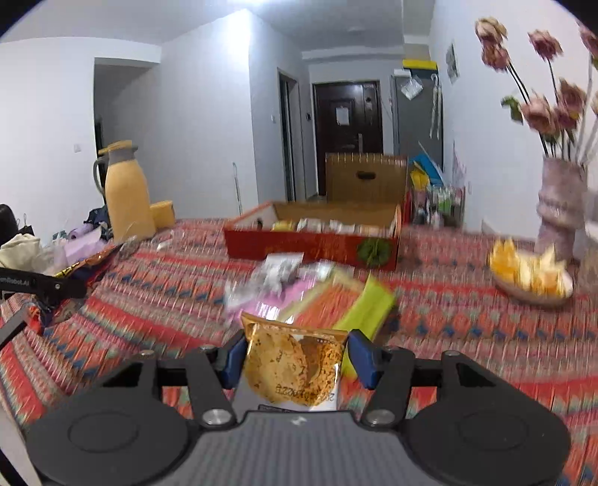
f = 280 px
Prompt: Does the spot at <305, 150> appear deeper in the image than the spot at <420, 337>? (yes/no)
Response: yes

Prompt: Estimate the distance that separates the spot at <244, 82> and the spot at <419, 53>.
Response: 232 centimetres

Prompt: In terms of depth, which comes first from the camera: the spot at <105, 291> or the spot at <419, 53>?
Response: the spot at <105, 291>

Prompt: Quick one: depth of the spot at <244, 82>?
Response: 245 centimetres

Prompt: How far does the camera sit from the spot at <206, 139>?
Response: 286 centimetres

Prompt: From where this photo was taken, how far away is the spot at <186, 147>?
Response: 298 centimetres

